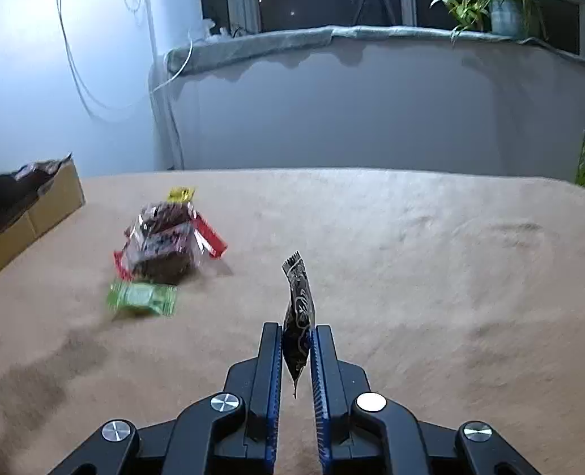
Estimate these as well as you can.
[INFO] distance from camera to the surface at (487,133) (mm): 713
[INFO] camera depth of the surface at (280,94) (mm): 782
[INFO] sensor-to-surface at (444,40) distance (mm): 633
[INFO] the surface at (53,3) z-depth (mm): 434
